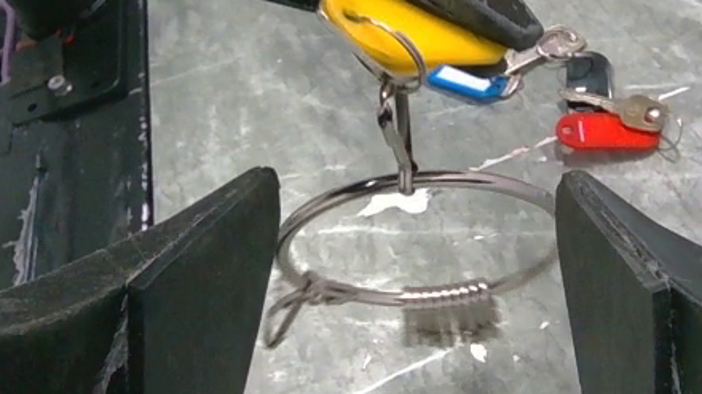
Quick check: fingertips to the red-tagged key, along the approach axis, how far? A rough figure will do.
12 centimetres
Must the end effector translate rightward to align with the yellow tag near [359, 5]? True or false?
false
Determine if the end effector, advanced 4 centimetres along its pointing direction, would still be short of the yellow tag near [359, 5]. True or false?
false
What lateral offset do the fingertips have to make up to be aligned with the red-tagged key? A rough figure will do.
7 centimetres to the right
